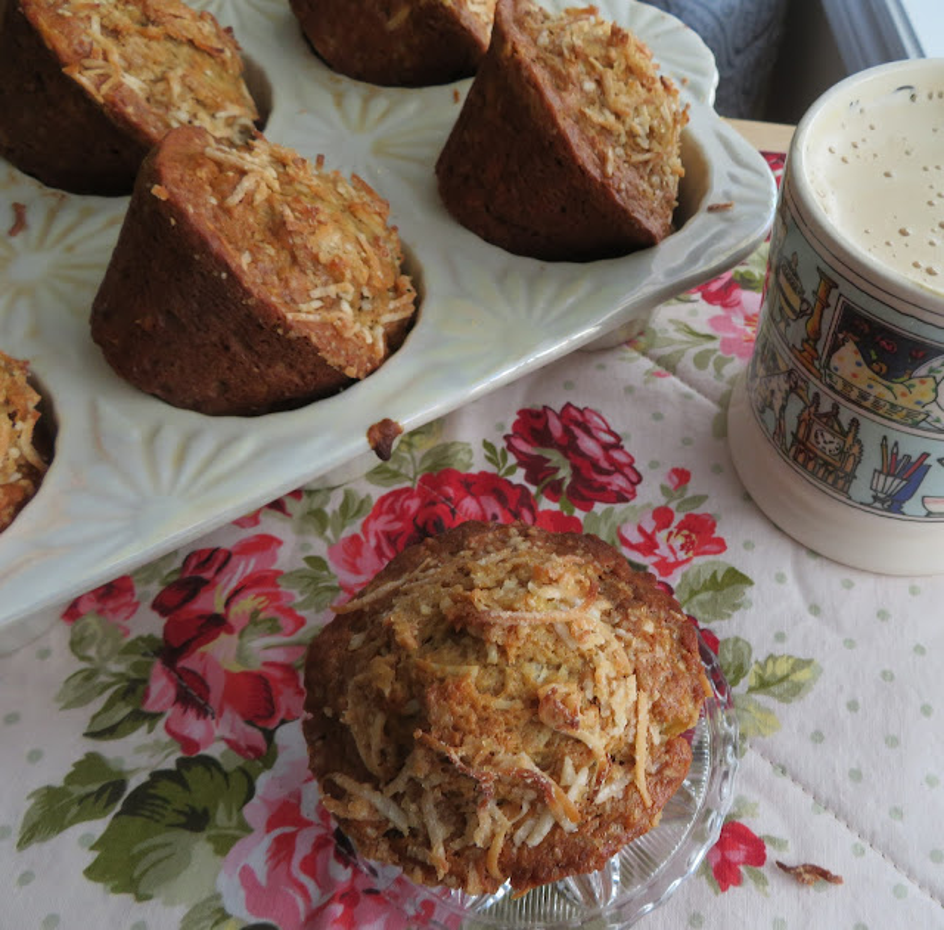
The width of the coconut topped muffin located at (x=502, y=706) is 7.6 centimeters.
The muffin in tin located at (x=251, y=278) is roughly 6.5 centimeters across.
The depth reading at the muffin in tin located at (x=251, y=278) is 30.3 centimeters.
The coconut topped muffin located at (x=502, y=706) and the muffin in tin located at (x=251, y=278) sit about 10.4 centimeters from each other.
